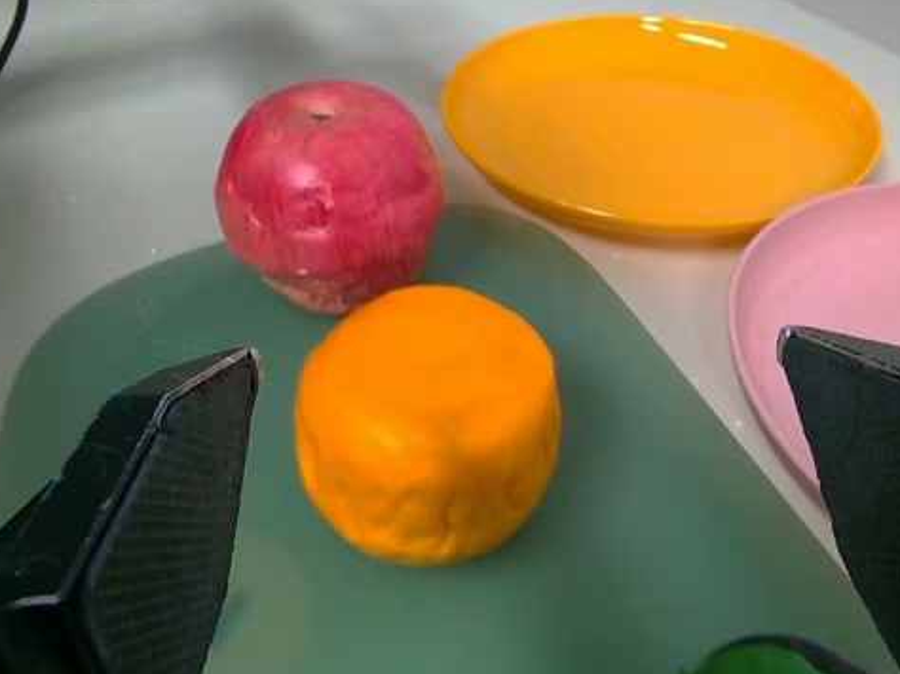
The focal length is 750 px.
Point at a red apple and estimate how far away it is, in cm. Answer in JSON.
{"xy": [331, 181], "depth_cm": 22.8}
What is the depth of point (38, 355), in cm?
26.3
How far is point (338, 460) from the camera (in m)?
0.17
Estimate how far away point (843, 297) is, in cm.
27.2
